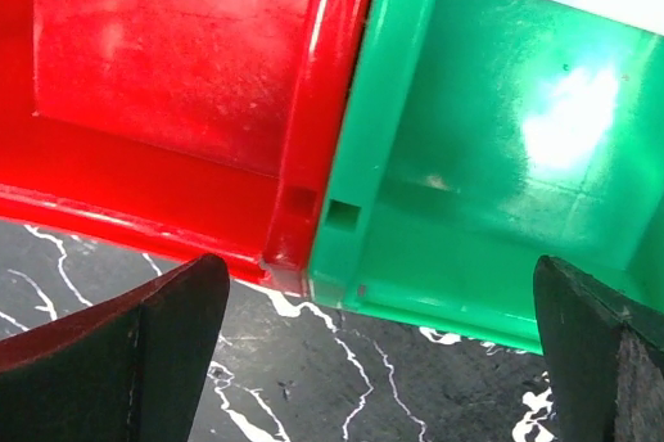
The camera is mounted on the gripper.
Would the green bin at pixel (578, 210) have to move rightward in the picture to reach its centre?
no

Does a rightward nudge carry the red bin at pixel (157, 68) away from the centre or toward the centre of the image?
toward the centre

